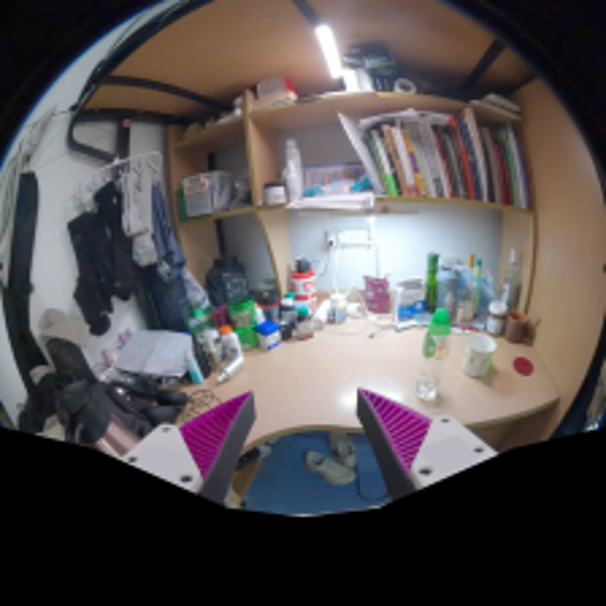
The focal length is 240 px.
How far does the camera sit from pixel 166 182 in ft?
2.448

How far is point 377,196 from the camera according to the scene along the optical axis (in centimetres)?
63.2

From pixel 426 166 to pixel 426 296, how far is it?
0.496 metres

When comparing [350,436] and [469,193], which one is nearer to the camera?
[469,193]

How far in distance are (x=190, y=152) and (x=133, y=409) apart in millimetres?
988

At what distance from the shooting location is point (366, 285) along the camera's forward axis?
92.2 cm

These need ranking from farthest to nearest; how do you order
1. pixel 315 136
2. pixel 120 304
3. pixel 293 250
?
pixel 293 250
pixel 315 136
pixel 120 304

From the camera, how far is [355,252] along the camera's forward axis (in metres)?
1.062

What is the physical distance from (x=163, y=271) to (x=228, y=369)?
1.248 ft

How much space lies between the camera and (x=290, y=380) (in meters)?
0.643

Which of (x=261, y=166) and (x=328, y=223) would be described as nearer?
(x=261, y=166)

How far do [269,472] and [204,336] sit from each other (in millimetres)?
900

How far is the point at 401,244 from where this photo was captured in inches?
39.11

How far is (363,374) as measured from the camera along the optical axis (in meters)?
0.623

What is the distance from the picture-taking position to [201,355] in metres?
0.659

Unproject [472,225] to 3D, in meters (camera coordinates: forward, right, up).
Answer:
(0.853, 0.790, 0.356)

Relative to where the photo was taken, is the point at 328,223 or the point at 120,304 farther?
the point at 328,223

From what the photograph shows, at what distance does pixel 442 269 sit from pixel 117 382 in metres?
1.166

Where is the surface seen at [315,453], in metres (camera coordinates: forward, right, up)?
(1.070, 0.063, -0.802)

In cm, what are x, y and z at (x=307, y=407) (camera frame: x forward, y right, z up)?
(54.1, 0.9, -25.8)

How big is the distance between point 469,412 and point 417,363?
23.6 centimetres

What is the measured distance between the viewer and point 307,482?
95.1cm

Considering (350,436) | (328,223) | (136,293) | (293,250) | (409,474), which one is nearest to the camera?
(409,474)
